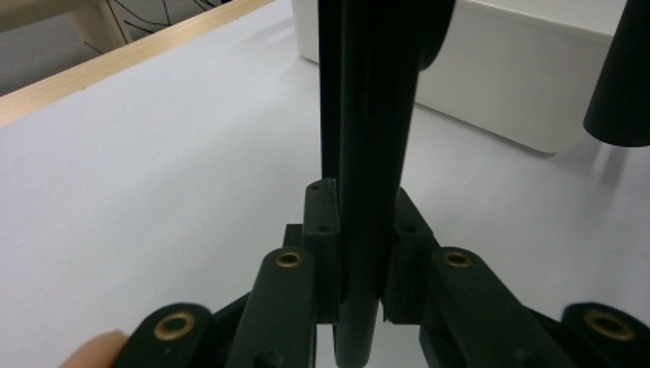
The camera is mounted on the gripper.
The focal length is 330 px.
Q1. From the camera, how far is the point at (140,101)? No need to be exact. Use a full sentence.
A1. The point at (140,101) is at a depth of 12 inches.

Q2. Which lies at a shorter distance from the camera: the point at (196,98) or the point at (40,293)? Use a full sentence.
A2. Between the point at (196,98) and the point at (40,293), the one more in the foreground is the point at (40,293).

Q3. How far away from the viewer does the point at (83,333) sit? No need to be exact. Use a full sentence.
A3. The camera sees the point at (83,333) at a depth of 7 inches.

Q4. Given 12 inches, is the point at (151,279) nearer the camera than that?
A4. yes

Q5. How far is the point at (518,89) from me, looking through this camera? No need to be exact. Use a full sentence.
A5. The range from the camera to the point at (518,89) is 9 inches.

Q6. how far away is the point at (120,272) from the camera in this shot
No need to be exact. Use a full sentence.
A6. Along the camera's viewing axis, the point at (120,272) is 8 inches out.

